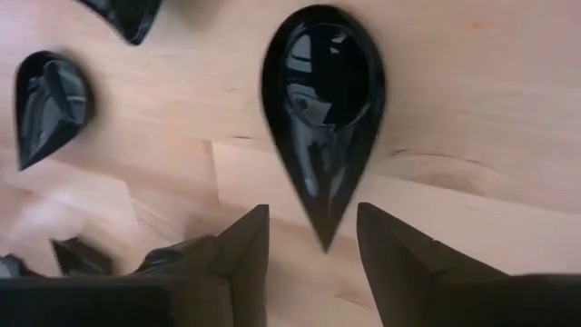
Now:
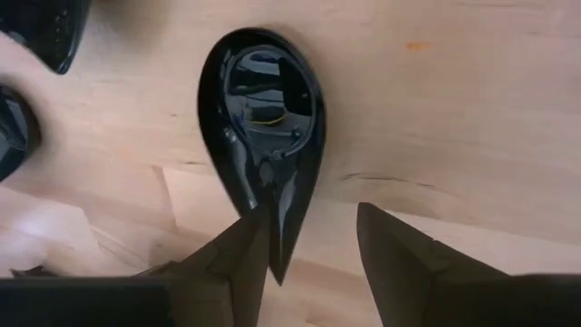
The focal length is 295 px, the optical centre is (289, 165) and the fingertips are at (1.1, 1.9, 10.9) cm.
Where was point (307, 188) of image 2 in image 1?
[359, 164]
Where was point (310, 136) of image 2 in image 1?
[365, 113]
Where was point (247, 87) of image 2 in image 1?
[310, 62]
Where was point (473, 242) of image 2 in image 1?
[515, 219]
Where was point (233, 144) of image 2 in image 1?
[290, 120]
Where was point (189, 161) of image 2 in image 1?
[240, 135]
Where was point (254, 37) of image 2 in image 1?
[322, 14]
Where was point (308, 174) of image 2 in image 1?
[361, 151]
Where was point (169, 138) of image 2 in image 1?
[222, 113]
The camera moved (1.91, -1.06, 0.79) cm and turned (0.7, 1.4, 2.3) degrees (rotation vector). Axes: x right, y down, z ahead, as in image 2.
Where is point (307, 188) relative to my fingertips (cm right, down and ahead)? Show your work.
In image 1: (359, 164)
Lens distortion: small
Corrected for the turn = (359, 164) rotated by (-0.7, -1.4, -2.3) degrees = (351, 165)
Parallax in x = 351 - 307 = 44 px
Pixels from centre = 351 - 289 = 62 px
Depth = (focal length · move right - pixels from centre · move ahead) / parallax = (295 · 1.91 - 62 · 0.79) / 44 = (563.45 - 48.98) / 44 = 514.47 / 44 = 11.7 cm
Right of the camera = (x - centre x) · depth / focal length = (307 - 289) · 11.7 / 295 = 0.7 cm
Down from the camera = (y - centre y) · depth / focal length = (188 - 165) · 11.7 / 295 = 0.9 cm
Offset = (right, down, depth) - fingertips = (0.7, 0.9, 11.7) - (1.1, 1.9, 10.9) = (-0.4, -1.0, 0.8) cm
Between the fingers? maybe
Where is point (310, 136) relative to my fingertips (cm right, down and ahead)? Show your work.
In image 1: (365, 113)
Lens distortion: small
Corrected for the turn = (365, 113) rotated by (-0.7, -1.4, -2.3) degrees = (355, 114)
Parallax in x = 355 - 310 = 45 px
Pixels from centre = 355 - 289 = 66 px
Depth = (focal length · move right - pixels from centre · move ahead) / parallax = (295 · 1.91 - 66 · 0.79) / 45 = (563.45 - 52.14) / 45 = 511.31 / 45 = 11.4 cm
Right of the camera = (x - centre x) · depth / focal length = (310 - 289) · 11.4 / 295 = 0.8 cm
Down from the camera = (y - centre y) · depth / focal length = (136 - 165) · 11.4 / 295 = -1.1 cm
Offset = (right, down, depth) - fingertips = (0.8, -1.1, 11.4) - (1.1, 1.9, 10.9) = (-0.3, -3.0, 0.5) cm
Between the fingers? no
